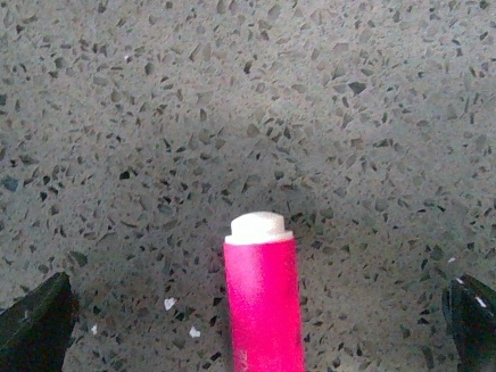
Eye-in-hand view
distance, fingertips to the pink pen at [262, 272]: 0.9 cm
